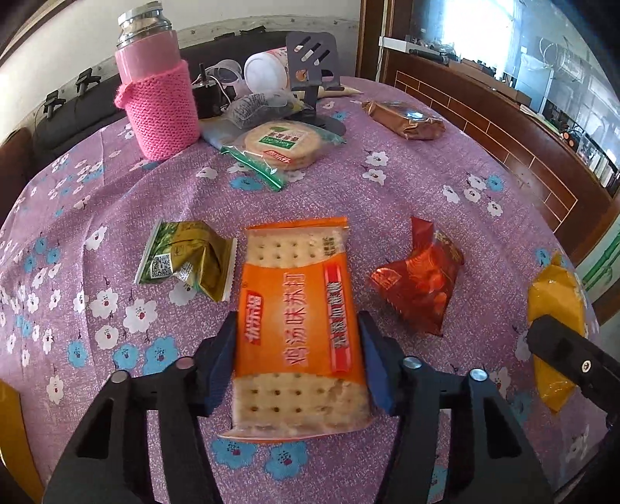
<question>quick check: point (460, 89) or point (393, 162) closer to cam? Tell me briefly.</question>
<answer>point (393, 162)</answer>
<question>How far off is point (454, 320) from whoever took this picture? Report lengths in centimeters. Answer in a sentence.</question>
<answer>It's roughly 12.1 cm from the lens.</answer>
<question>Find the depth of point (344, 190). Report lengths in centimeters. Answer in a sentence.</question>
<answer>It's 18.2 cm away.</answer>
<question>Guess how far point (374, 70) is from the lens. Report lengths in centimeters. Answer in a sentence.</question>
<answer>That's 105.2 cm.</answer>
<question>Check whether the distance from the camera to point (356, 107) is below 13 cm. Return a boolean.</question>
<answer>false</answer>
<question>How far does the camera sit from point (272, 109)? Report lengths in centimeters. Tell me briefly.</question>
<answer>Somewhere near 23.9 cm.</answer>
